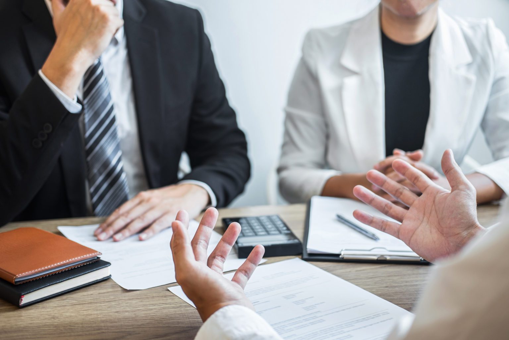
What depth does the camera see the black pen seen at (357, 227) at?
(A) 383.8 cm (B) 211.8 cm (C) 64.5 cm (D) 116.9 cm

D

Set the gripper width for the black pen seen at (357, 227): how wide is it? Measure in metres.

0.009 m.

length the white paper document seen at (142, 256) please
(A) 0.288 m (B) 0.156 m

A

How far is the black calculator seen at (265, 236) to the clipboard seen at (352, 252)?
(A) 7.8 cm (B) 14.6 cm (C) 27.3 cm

B

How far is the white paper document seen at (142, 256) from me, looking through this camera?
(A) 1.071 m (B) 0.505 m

A

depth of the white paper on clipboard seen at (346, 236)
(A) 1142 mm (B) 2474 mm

A

